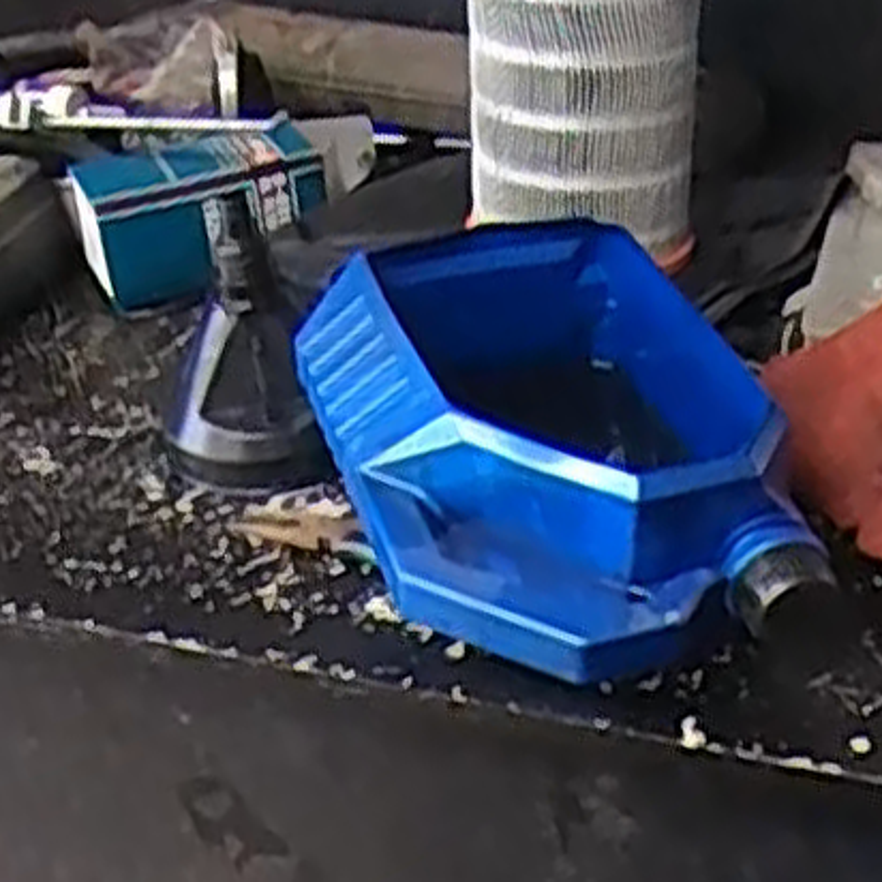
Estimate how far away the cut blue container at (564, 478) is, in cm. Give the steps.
Edges: (465, 229), (649, 673)
Actual size ≈ 24.5 cm
Size in pixels = √((649 − 465)² + (673 − 229)²) = 481 px
Focal length ≈ 1520 px
Depth = focal length × actual size / size in pixels = 1520 × 24.5 / 481 = 77.4 cm
